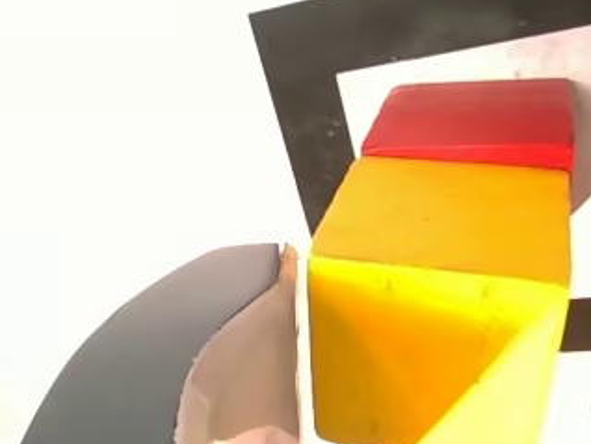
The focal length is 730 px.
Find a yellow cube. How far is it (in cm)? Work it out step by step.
Position in the image: (437, 264)
Endpoints: (310, 298), (564, 320)
Size in pixels = sqrt((564 - 310)^2 + (320 - 298)^2) = 255 px
Physical size ≈ 3.7 cm
Depth = focal length * physical size / size in pixels = 730 * 3.7 / 255 = 10.6 cm
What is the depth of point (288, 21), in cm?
17.3
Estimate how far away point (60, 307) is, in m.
0.251
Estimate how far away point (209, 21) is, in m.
0.179
